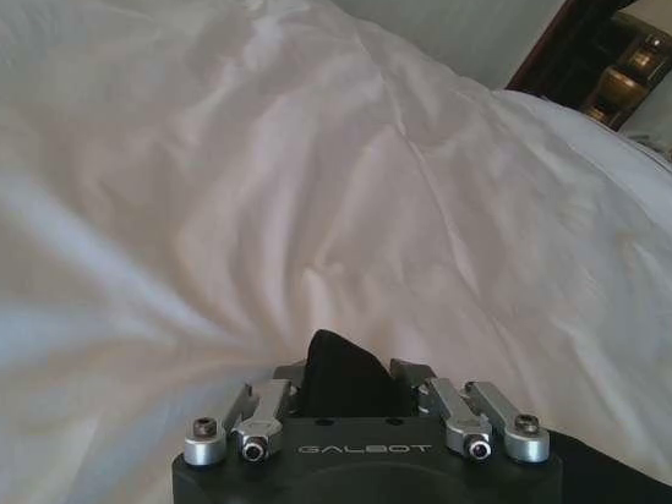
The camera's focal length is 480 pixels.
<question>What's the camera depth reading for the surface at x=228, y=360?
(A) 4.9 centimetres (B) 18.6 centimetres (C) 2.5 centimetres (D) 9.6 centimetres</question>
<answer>(B)</answer>
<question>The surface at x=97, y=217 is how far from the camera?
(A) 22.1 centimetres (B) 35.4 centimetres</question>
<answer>(A)</answer>
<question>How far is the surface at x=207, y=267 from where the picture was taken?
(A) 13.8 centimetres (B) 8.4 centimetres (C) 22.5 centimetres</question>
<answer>(C)</answer>
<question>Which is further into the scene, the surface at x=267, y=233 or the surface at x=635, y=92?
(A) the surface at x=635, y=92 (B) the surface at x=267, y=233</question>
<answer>(A)</answer>
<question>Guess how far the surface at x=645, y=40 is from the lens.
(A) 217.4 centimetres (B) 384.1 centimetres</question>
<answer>(A)</answer>
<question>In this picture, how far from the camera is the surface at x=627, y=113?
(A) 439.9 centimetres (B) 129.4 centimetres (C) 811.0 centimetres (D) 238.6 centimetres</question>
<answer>(D)</answer>
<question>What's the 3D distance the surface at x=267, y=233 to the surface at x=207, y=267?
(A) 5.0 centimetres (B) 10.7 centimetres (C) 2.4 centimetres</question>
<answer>(A)</answer>
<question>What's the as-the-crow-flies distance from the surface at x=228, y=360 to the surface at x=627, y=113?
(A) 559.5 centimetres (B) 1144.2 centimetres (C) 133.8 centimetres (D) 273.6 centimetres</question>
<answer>(D)</answer>
